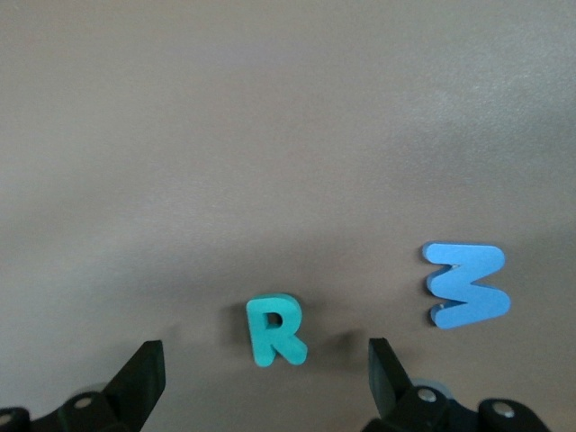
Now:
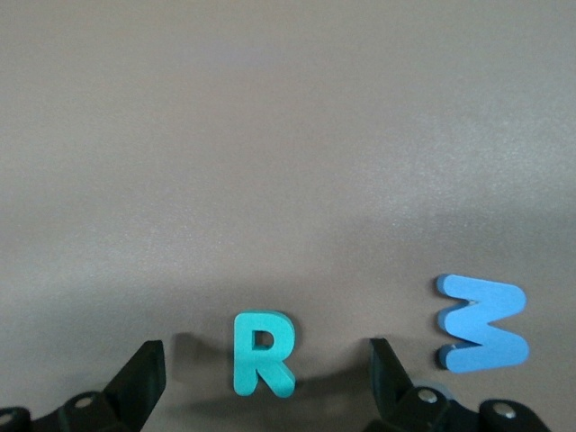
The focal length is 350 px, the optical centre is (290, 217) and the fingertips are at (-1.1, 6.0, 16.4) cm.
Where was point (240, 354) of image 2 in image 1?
[256, 333]
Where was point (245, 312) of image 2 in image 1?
[255, 298]
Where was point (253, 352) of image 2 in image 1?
[266, 331]
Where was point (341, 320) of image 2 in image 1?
[340, 292]
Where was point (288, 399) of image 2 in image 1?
[302, 364]
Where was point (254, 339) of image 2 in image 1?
[267, 320]
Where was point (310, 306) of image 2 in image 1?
[311, 281]
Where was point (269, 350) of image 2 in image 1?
[280, 328]
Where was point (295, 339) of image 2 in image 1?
[302, 316]
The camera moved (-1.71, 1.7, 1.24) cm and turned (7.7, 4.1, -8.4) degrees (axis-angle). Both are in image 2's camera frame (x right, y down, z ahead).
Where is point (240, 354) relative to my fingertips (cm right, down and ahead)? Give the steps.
In image 1: (256, 333)
Lens distortion: small
With the camera's turn undone = (256, 333) rotated by (-7.7, -4.1, 8.4) degrees = (207, 381)
Disparity in x = 207 - 240 = -33 px
Pixels from centre = 207 - 290 = -83 px
Depth = (focal length * move right - pixels from centre * move ahead) / disparity = (350 * (-1.71) - (-83) * 1.24) / (-33) = (-598.5 - (-102.92)) / (-33) = -495.58 / (-33) = 15.0 cm
Right of the camera = (x - centre x) * depth / focal length = (240 - 290) * 15.0 / 350 = -2.1 cm
Down from the camera = (y - centre y) * depth / focal length = (354 - 217) * 15.0 / 350 = 5.9 cm
From the fingertips = (right, down, depth) - fingertips = (-2.1, 5.9, 15.0) - (-1.1, 6.0, 16.4) = (-1.0, -0.1, -1.4) cm
Is that point where the fingertips would close? yes
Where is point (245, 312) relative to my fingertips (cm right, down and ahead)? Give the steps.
In image 1: (255, 298)
Lens distortion: small
With the camera's turn undone = (255, 298) rotated by (-7.7, -4.1, 8.4) degrees = (212, 342)
Disparity in x = 212 - 245 = -33 px
Pixels from centre = 212 - 290 = -78 px
Depth = (focal length * move right - pixels from centre * move ahead) / disparity = (350 * (-1.71) - (-78) * 1.24) / (-33) = (-598.5 - (-96.72)) / (-33) = -501.78 / (-33) = 15.2 cm
Right of the camera = (x - centre x) * depth / focal length = (245 - 290) * 15.2 / 350 = -2.0 cm
Down from the camera = (y - centre y) * depth / focal length = (312 - 217) * 15.2 / 350 = 4.1 cm
From the fingertips = (right, down, depth) - fingertips = (-2.0, 4.1, 15.2) - (-1.1, 6.0, 16.4) = (-0.9, -1.9, -1.2) cm
Is that point where the fingertips would close? no
